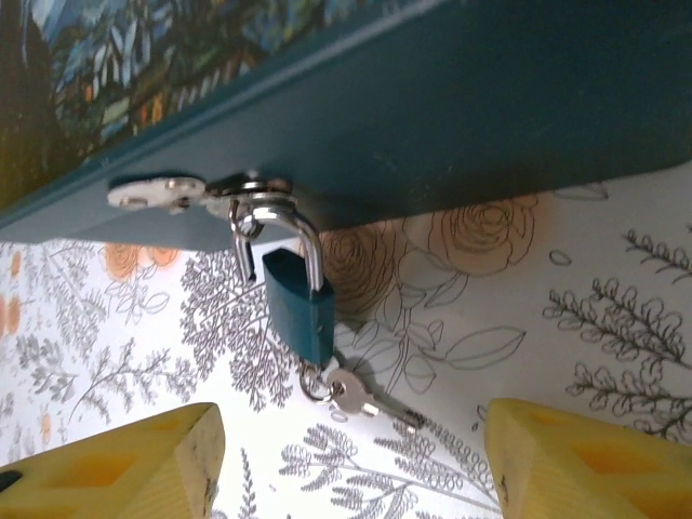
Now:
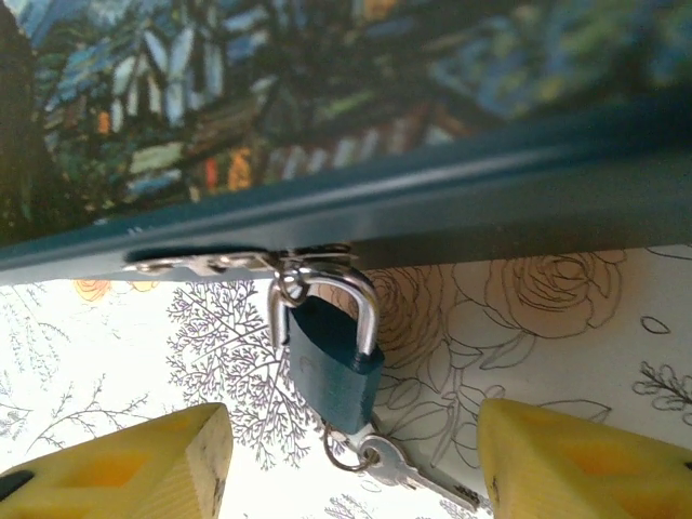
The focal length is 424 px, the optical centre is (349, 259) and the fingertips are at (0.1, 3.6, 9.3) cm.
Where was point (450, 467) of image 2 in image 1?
[400, 394]
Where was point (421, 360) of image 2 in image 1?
[378, 304]
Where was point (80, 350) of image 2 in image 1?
[114, 321]
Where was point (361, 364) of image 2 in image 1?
[313, 296]
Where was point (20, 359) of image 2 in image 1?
[67, 332]
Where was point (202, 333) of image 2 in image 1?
[209, 297]
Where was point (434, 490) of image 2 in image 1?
[387, 414]
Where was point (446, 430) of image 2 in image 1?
[397, 363]
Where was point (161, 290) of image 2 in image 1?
[177, 262]
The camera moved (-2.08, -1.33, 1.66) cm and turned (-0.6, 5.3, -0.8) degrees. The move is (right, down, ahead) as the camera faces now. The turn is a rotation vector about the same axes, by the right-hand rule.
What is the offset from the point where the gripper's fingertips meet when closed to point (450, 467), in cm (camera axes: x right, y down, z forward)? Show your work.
In image 1: (400, 394)
Lens distortion: small
Corrected for the turn = (400, 394) rotated by (0.6, -5.3, 0.8) degrees = (359, 389)
Shift in x = 359 − 450 = -91 px
Pixels from centre = 359 − 349 = 10 px
Depth = (focal length × move right − pixels from centre × move ahead) ÷ shift = (424 × (-2.08) − 10 × 1.66) ÷ (-91) = (-881.92 − 16.6) ÷ (-91) = -898.52 ÷ (-91) = 9.9 cm
Right of the camera = (x − centre x) × depth ÷ focal length = (450 − 349) × 9.9 ÷ 424 = 2.4 cm
Down from the camera = (y − centre y) × depth ÷ focal length = (467 − 259) × 9.9 ÷ 424 = 4.9 cm
Offset = (right, down, depth) − fingertips = (2.4, 4.9, 9.9) − (0.1, 3.6, 9.3) = (2.3, 1.3, 0.6) cm
Is that point where the fingertips would close? maybe
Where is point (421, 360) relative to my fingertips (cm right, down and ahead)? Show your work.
In image 1: (378, 304)
Lens distortion: small
Corrected for the turn = (378, 304) rotated by (0.6, -5.3, 0.8) degrees = (338, 300)
Shift in x = 338 − 421 = -83 px
Pixels from centre = 338 − 349 = -11 px
Depth = (focal length × move right − pixels from centre × move ahead) ÷ shift = (424 × (-2.08) − (-11) × 1.66) ÷ (-83) = (-881.92 − (-18.26)) ÷ (-83) = -863.66 ÷ (-83) = 10.4 cm
Right of the camera = (x − centre x) × depth ÷ focal length = (421 − 349) × 10.4 ÷ 424 = 1.8 cm
Down from the camera = (y − centre y) × depth ÷ focal length = (360 − 259) × 10.4 ÷ 424 = 2.5 cm
Offset = (right, down, depth) − fingertips = (1.8, 2.5, 10.4) − (0.1, 3.6, 9.3) = (1.7, -1.1, 1.1) cm
Is that point where the fingertips would close? maybe
